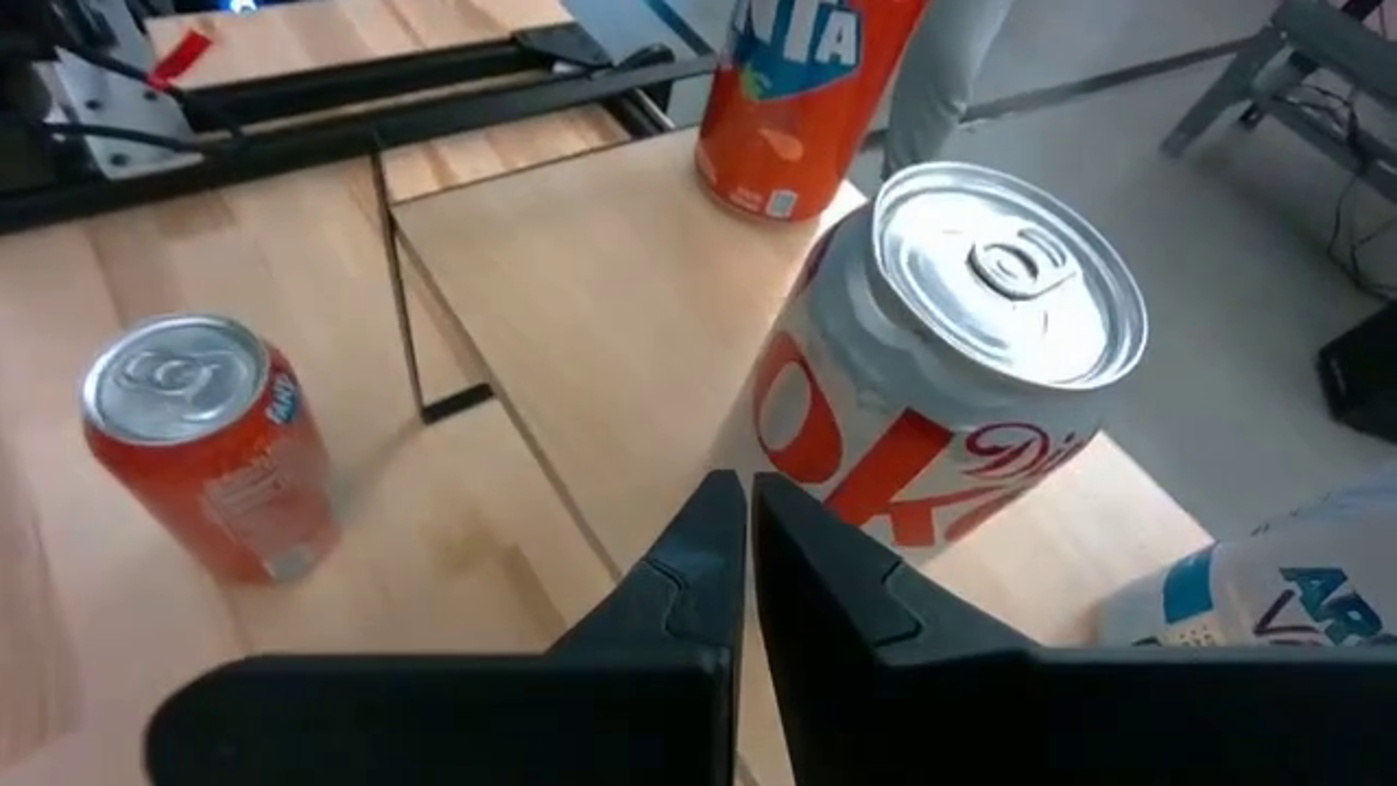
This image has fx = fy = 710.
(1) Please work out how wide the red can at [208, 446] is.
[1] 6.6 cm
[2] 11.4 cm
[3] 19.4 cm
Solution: [1] 6.6 cm
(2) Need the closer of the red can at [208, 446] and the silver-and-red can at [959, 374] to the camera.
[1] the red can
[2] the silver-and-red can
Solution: [2] the silver-and-red can
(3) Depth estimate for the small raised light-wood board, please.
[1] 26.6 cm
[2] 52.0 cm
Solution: [1] 26.6 cm
